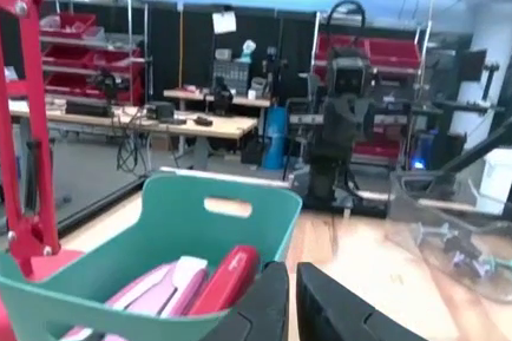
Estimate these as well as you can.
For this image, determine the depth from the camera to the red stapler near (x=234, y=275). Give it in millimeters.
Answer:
364
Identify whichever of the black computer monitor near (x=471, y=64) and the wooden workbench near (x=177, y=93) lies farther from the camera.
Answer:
wooden workbench
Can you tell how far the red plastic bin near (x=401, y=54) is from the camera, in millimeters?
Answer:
4489
